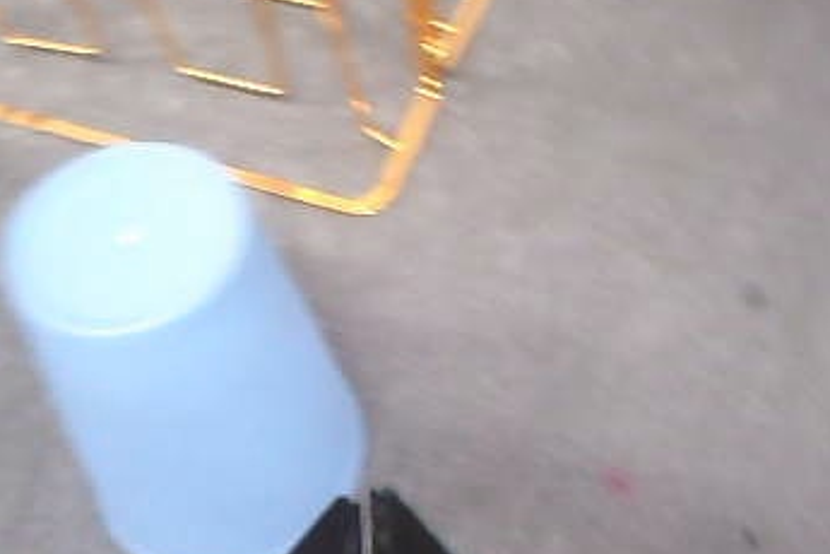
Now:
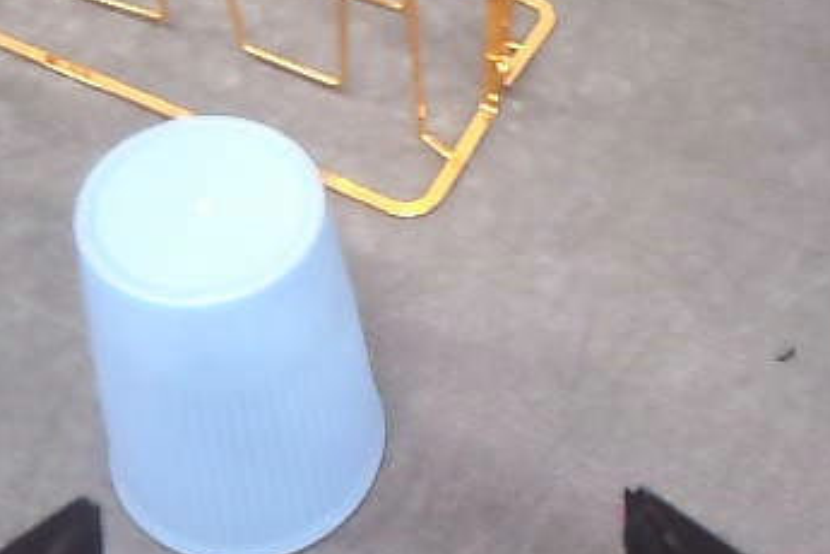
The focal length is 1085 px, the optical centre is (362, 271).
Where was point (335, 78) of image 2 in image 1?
[276, 86]
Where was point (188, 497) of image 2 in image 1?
[169, 522]
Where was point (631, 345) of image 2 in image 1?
[597, 307]
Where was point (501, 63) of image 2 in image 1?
[431, 47]
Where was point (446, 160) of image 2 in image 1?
[394, 151]
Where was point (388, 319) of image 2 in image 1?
[354, 317]
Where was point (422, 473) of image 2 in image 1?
[404, 464]
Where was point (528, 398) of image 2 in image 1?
[500, 375]
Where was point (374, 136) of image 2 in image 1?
[320, 137]
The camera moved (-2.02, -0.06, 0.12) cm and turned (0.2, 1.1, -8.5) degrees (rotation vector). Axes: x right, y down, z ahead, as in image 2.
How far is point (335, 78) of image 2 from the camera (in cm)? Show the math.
Same point in image 1: (276, 86)
Lens distortion: small
Corrected for the turn = (276, 86) rotated by (-0.2, -1.1, 8.5) degrees = (283, 77)
Disparity in x = 283 − 335 = -52 px
Pixels from centre = 283 − 362 = -79 px
Depth = (focal length × move right − pixels from centre × move ahead) ÷ disparity = (1085 × (-2.02) − (-79) × 0.12) ÷ (-52) = (-2191.7 − (-9.48)) ÷ (-52) = -2182.22 ÷ (-52) = 42.0 cm
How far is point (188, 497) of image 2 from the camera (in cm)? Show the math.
Same point in image 1: (169, 522)
Lens distortion: small
Corrected for the turn = (169, 522) rotated by (-0.2, -1.1, 8.5) degrees = (112, 494)
Disparity in x = 112 − 188 = -76 px
Pixels from centre = 112 − 362 = -250 px
Depth = (focal length × move right − pixels from centre × move ahead) ÷ disparity = (1085 × (-2.02) − (-250) × 0.12) ÷ (-76) = (-2191.7 − (-30)) ÷ (-76) = -2161.7 ÷ (-76) = 28.4 cm
